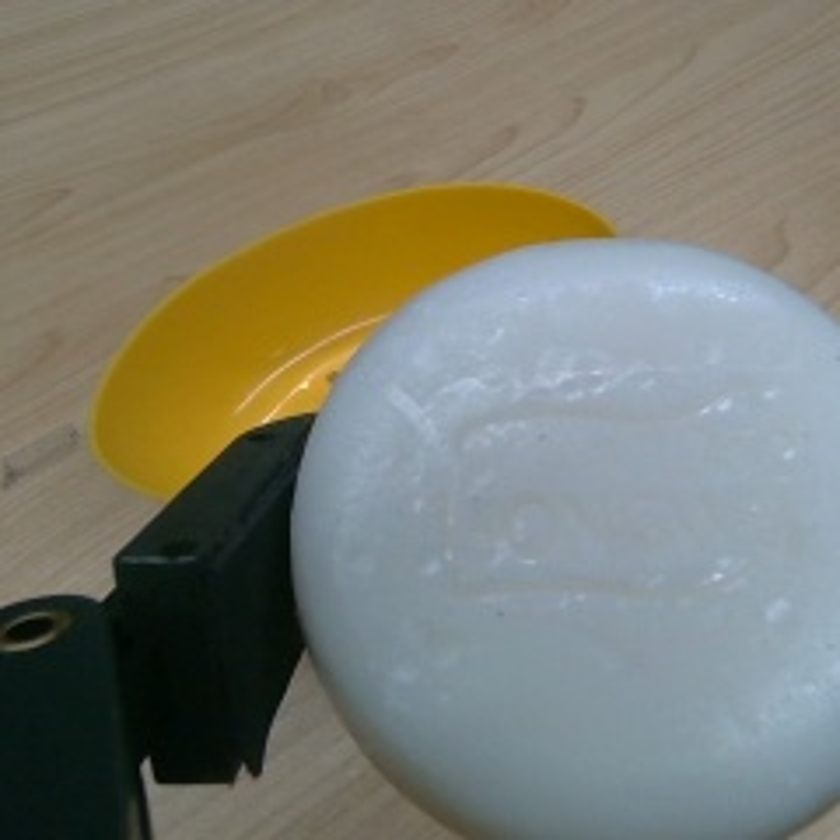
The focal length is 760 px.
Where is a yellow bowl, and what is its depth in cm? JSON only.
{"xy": [232, 358], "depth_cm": 18.5}
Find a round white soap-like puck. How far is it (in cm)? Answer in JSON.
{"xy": [617, 519], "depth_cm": 6.5}
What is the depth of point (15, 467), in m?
0.210
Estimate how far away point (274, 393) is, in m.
0.193
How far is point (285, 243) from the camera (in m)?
0.185
